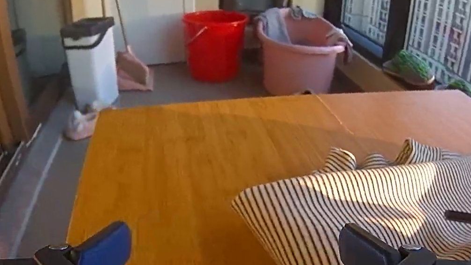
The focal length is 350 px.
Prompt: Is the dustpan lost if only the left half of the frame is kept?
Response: no

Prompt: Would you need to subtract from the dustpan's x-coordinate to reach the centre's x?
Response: no

